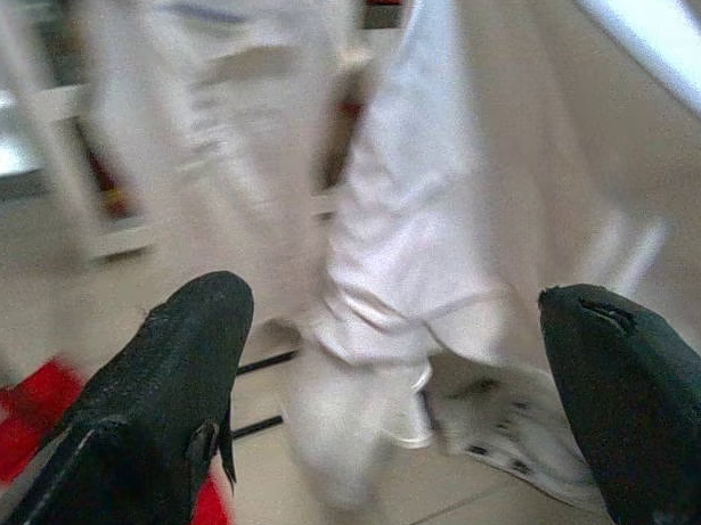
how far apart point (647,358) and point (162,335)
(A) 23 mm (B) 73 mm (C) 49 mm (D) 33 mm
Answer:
B
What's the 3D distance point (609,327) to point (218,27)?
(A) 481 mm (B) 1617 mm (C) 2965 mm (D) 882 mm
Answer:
A
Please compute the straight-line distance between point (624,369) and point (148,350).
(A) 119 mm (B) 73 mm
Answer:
B
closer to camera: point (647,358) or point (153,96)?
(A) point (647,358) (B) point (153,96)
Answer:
A
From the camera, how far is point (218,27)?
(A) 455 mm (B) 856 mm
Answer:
A
